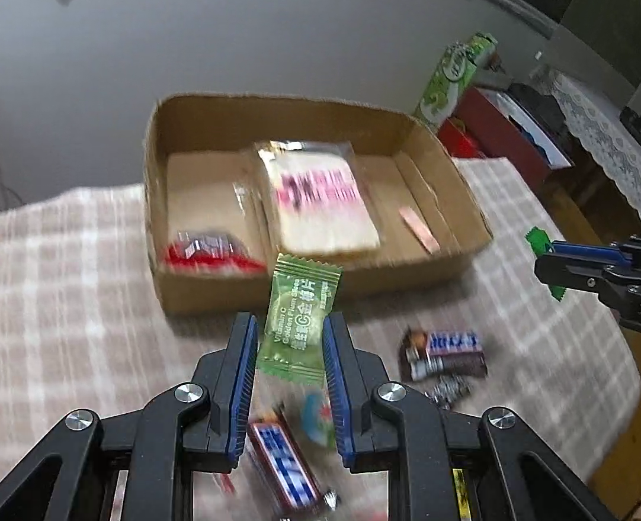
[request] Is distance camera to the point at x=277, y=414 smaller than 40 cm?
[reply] Yes.
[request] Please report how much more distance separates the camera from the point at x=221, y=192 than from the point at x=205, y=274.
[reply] Around 11 cm.
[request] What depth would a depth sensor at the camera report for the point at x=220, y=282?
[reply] Around 19 cm.
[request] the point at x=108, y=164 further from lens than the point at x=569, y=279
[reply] Yes.
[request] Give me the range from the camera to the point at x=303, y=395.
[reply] Around 23 cm.
